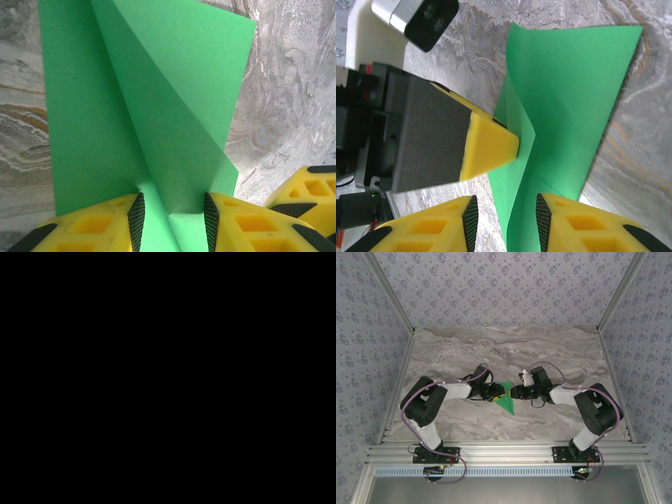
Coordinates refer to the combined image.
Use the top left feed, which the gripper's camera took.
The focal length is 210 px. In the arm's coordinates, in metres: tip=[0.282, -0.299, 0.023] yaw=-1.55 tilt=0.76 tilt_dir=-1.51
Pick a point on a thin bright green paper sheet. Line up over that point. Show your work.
Thin bright green paper sheet: at (173, 105)
Going straight down, the gripper lands at: (168, 199)
Gap right in the image ≈ 0.004 m
Gap up in the image ≈ 0.045 m
Image right, in the arm's axes = (cos(yaw), sin(yaw)) = (cos(-1.55), sin(-1.55)) = (0.021, -1.000)
Image up, in the arm's axes = (-sin(yaw), cos(yaw)) = (1.000, 0.021)
Move = gap right * image right + gap up * image up = 0.004 * (0.021, -1.000) + 0.045 * (1.000, 0.021) = (0.045, -0.003) m
Goal = tip + move = (0.282, -0.299) + (0.045, -0.003) = (0.327, -0.302) m
Distance to move = sqrt(0.045^2 + (-0.003)^2) = 0.045 m
Already lined up (within 0.02 m)? 0.045 >= 0.02, so no
